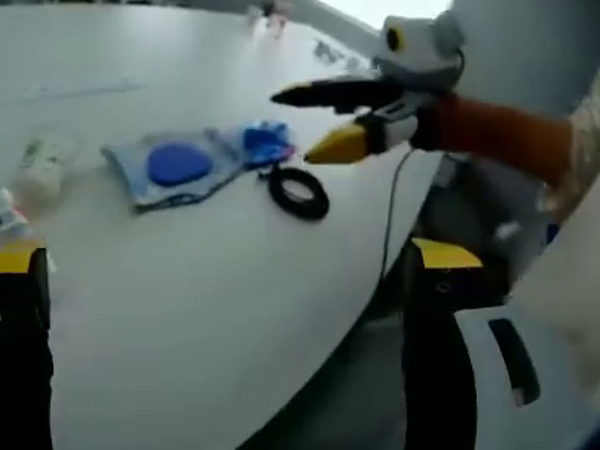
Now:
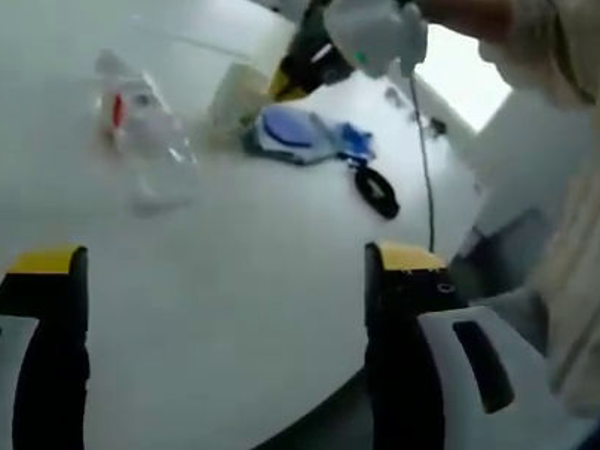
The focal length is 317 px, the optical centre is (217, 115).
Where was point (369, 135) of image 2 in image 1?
[282, 127]
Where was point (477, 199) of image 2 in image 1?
hidden
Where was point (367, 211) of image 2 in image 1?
[288, 221]
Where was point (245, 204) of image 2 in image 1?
[132, 273]
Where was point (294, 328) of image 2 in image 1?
[199, 383]
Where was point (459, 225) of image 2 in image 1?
[417, 176]
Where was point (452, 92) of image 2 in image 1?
hidden
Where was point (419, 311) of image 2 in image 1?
on the gripper
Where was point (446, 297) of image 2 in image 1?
on the gripper
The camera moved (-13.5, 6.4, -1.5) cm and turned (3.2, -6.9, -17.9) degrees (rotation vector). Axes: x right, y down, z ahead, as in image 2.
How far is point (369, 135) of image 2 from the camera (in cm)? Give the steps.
Match in image 1: (282, 127)
Lens distortion: too large to triangulate
Depth by eye: about 61.0 cm
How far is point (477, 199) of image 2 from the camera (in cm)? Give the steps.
Match in image 1: hidden, so can't triangulate
Depth by eye: about 98.5 cm
